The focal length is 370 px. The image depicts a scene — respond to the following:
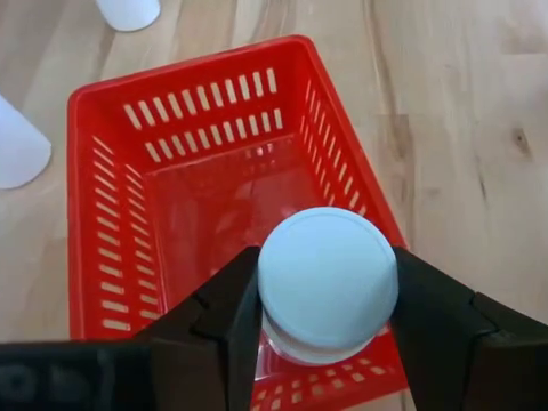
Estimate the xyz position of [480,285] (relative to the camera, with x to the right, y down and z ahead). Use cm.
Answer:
(9.8, 3.8, 17.0)

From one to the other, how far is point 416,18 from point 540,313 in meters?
0.20

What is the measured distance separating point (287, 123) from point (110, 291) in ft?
0.40

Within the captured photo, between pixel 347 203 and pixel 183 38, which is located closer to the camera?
pixel 347 203

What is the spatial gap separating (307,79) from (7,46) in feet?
0.79

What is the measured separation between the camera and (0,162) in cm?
20.3

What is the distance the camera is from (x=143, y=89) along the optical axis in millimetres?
169

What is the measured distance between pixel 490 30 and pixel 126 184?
0.25 meters

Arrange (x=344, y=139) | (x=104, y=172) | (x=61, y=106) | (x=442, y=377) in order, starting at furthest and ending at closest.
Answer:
(x=61, y=106)
(x=104, y=172)
(x=344, y=139)
(x=442, y=377)

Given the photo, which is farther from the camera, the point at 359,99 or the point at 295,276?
the point at 359,99

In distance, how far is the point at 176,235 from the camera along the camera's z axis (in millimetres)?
195

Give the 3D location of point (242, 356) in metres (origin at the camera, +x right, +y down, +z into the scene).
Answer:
(-0.006, 0.031, 0.077)

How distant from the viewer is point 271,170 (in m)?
0.21

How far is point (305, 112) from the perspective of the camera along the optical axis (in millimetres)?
188

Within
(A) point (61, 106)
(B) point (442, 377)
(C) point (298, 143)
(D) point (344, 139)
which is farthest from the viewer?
(A) point (61, 106)

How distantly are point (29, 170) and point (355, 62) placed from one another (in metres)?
0.21

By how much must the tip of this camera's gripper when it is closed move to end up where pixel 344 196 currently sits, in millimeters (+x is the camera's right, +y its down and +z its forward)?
(14, -22, 53)

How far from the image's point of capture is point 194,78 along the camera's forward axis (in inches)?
6.72

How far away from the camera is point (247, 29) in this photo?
0.27m

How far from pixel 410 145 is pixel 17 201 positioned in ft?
0.74

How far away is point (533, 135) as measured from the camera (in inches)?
8.02

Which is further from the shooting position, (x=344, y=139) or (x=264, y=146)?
(x=264, y=146)

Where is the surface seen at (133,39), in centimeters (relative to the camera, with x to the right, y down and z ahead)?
(-10.1, -11.9, 27.0)

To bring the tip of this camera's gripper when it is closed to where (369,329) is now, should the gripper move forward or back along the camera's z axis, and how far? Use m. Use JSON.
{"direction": "back", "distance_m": 0.023}

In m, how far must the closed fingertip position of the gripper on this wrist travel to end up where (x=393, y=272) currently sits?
0.02

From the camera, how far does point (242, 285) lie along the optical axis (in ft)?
0.26

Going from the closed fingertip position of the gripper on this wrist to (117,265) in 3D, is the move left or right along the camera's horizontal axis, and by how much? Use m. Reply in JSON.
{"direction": "left", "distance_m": 0.079}
